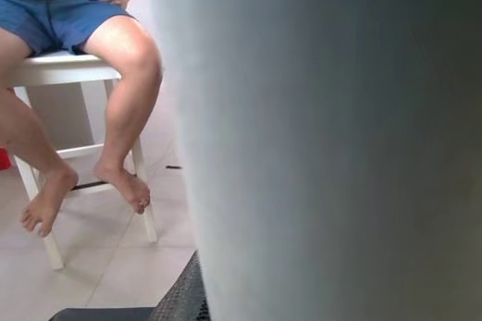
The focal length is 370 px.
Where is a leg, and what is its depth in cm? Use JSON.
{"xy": [120, 43], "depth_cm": 91.5}
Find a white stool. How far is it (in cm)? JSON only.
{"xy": [63, 67], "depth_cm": 92.4}
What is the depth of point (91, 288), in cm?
107.7
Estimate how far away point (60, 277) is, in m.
1.103
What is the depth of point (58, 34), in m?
0.951
